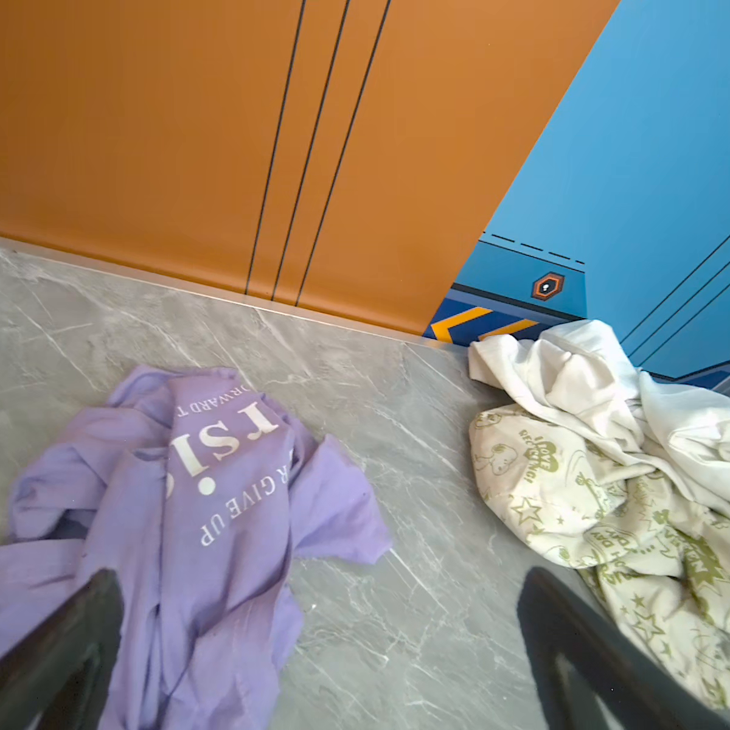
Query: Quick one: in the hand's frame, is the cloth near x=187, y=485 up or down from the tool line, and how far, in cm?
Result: Down 10.3 cm.
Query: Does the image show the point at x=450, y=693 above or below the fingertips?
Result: Below.
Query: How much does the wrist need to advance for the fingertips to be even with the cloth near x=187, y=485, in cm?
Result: 14.6 cm.
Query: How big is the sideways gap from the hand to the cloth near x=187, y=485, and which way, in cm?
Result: Left 8.9 cm.
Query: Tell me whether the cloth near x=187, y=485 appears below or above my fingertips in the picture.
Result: Above.
